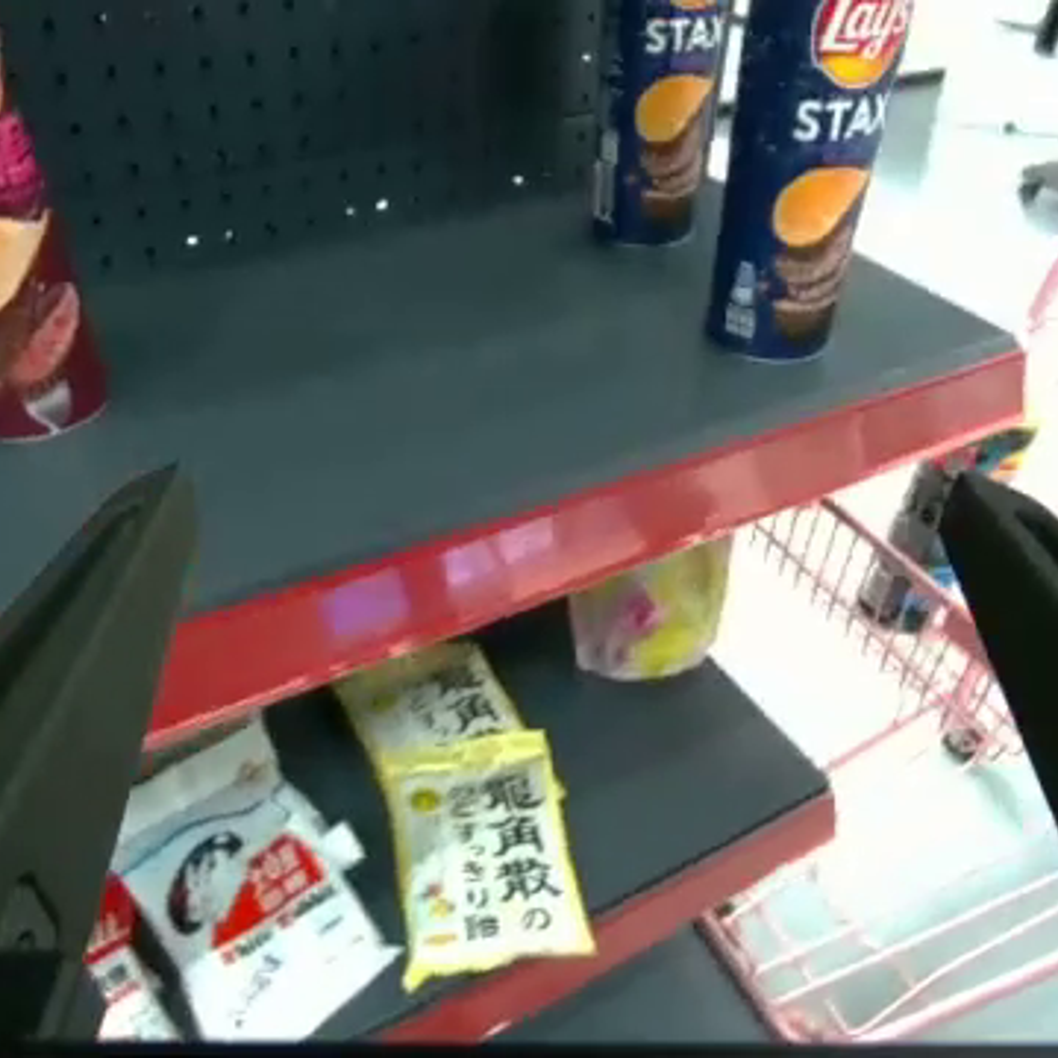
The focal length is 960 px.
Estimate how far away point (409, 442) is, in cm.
42.9
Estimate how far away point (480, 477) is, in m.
0.405
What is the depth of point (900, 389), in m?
0.474
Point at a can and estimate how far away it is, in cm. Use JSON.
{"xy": [821, 48], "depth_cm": 39.7}
